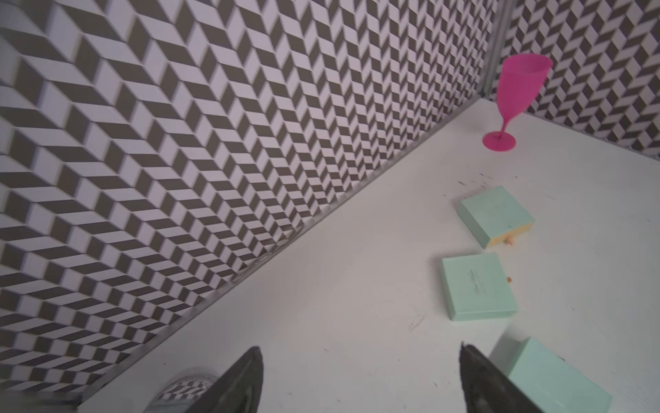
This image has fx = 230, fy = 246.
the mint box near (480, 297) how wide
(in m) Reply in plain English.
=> The estimated width of the mint box near (480, 297) is 0.093 m.
